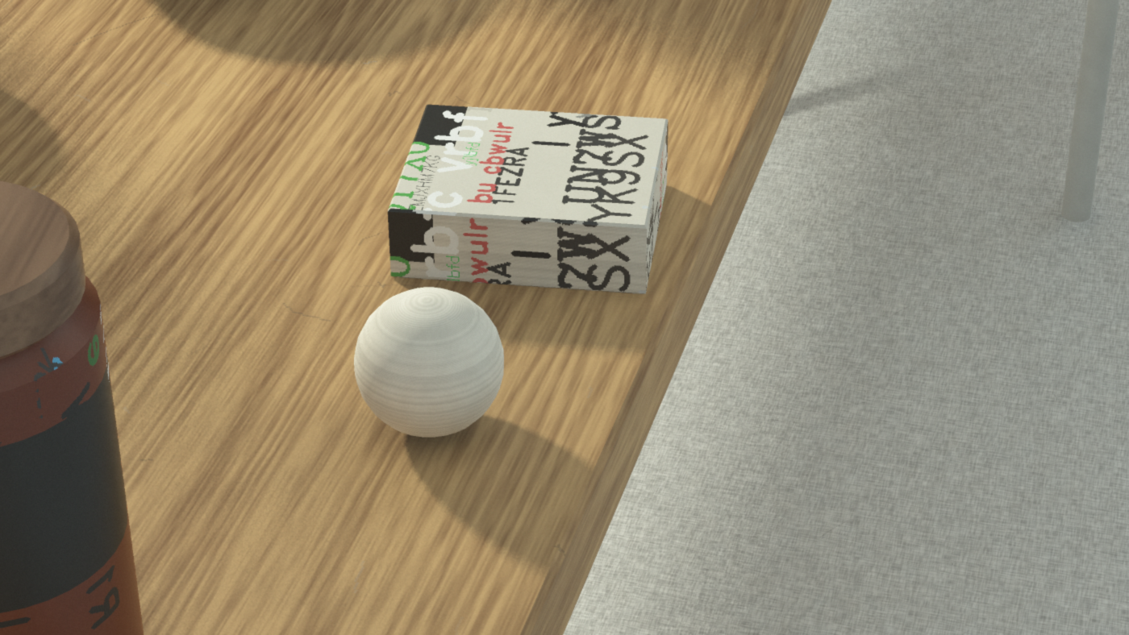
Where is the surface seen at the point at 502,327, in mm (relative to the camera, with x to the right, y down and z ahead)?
(-19, 3, 762)

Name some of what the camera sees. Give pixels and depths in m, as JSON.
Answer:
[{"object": "box", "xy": [530, 199], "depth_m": 0.776}]

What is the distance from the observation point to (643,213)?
2.522 ft

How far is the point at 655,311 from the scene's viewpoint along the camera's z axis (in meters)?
0.769

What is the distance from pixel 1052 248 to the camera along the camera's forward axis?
2.358m

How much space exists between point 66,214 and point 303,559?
0.167m

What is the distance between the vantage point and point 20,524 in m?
0.532

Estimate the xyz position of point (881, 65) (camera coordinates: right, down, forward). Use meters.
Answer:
(0.340, -0.270, 2.662)

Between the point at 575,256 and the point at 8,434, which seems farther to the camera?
the point at 575,256

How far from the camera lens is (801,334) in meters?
2.242

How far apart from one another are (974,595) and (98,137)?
3.990 feet

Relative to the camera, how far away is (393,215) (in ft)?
2.533

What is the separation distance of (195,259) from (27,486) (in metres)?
0.273

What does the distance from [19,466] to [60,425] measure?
12mm

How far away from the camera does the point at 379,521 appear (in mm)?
684

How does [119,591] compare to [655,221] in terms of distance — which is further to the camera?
[655,221]

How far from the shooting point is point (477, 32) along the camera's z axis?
0.924m

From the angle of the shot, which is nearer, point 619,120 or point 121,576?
point 121,576
